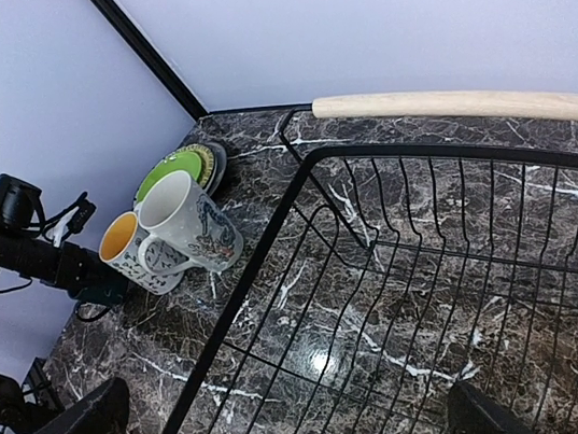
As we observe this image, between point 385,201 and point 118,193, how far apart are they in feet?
1.99

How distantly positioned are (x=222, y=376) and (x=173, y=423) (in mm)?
187

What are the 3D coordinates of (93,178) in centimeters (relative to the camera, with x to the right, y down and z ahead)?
(-43.0, -8.6, 73.1)

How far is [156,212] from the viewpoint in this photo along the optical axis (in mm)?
490

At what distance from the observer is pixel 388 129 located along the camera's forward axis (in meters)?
0.53

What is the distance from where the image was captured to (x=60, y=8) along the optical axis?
0.59 meters

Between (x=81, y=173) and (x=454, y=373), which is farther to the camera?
(x=81, y=173)

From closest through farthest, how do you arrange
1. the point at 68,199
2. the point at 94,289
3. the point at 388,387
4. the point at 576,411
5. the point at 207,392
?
the point at 576,411 → the point at 388,387 → the point at 207,392 → the point at 94,289 → the point at 68,199

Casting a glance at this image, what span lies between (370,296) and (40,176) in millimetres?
667

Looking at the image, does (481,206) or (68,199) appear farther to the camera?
(68,199)

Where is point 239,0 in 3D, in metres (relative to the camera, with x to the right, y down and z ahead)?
(-0.083, -0.365, 0.546)

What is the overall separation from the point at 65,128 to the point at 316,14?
55.0cm

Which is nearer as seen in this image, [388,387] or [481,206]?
[388,387]

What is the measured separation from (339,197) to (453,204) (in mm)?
157

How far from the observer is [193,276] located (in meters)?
0.55

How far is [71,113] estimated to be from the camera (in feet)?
2.19

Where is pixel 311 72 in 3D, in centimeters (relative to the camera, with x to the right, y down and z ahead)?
(4.1, -25.8, 62.7)

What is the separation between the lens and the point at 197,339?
0.48 m

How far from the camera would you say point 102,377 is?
1.715 ft

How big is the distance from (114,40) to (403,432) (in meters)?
0.89

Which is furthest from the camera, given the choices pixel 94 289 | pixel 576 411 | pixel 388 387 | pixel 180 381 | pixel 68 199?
pixel 68 199

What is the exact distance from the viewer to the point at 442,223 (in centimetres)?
40.4

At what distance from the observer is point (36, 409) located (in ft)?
1.54
